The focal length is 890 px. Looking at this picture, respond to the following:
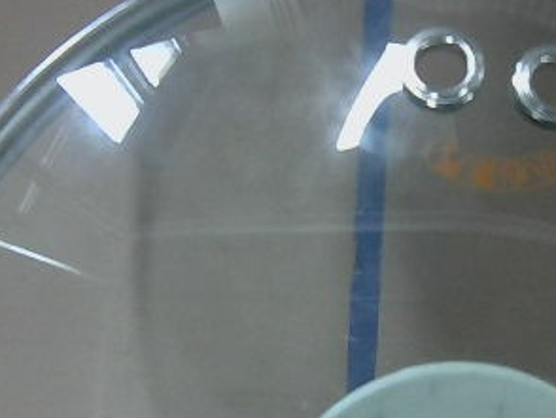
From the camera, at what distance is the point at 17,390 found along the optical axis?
12.50 inches

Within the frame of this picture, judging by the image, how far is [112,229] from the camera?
0.995ft

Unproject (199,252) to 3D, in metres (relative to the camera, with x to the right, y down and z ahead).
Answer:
(-0.026, 0.015, 0.304)

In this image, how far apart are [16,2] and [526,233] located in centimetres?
18.4

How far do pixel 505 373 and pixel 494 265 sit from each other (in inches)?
5.48

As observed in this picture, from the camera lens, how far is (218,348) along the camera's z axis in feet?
1.007

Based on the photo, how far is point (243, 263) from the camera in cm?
30.4

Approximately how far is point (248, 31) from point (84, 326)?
0.431 ft

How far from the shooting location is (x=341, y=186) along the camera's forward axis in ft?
0.932

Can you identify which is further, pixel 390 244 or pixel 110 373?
pixel 110 373

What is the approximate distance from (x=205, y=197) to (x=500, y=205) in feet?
0.311

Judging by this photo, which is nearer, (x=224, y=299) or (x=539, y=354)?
(x=539, y=354)

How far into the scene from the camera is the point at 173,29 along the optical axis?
0.211 metres

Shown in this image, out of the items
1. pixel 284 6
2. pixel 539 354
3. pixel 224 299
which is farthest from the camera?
pixel 224 299

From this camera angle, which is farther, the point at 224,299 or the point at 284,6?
the point at 224,299

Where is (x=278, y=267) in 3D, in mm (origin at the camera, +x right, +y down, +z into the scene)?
(0, 20, 303)

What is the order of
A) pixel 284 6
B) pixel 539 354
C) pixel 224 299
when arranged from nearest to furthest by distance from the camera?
pixel 284 6 < pixel 539 354 < pixel 224 299

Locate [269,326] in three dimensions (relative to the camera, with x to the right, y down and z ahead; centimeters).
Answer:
(-0.3, 4.0, 30.4)

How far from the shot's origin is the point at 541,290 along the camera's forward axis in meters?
0.281

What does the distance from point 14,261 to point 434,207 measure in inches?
5.65

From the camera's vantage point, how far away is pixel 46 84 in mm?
202

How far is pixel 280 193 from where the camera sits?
290 mm

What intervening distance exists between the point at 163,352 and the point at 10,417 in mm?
59
